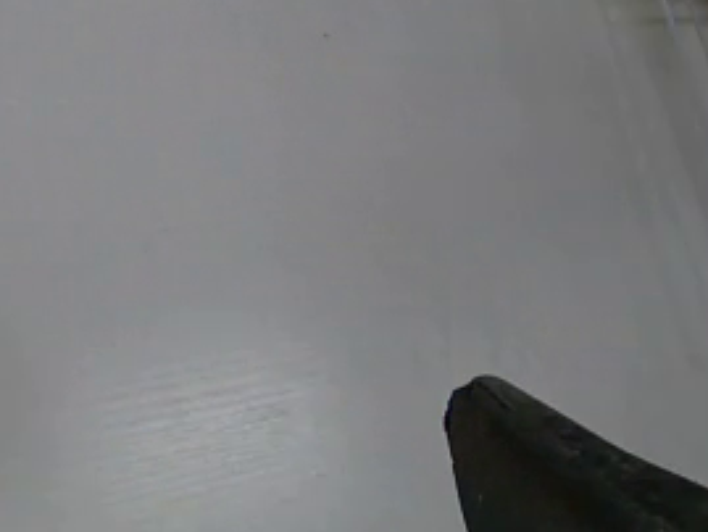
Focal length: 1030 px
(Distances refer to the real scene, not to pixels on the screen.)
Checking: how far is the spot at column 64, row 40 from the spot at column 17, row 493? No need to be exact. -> 17 cm
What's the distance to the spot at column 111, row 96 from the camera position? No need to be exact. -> 39 cm
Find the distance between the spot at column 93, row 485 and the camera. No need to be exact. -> 34 cm
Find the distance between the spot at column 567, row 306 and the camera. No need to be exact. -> 45 cm
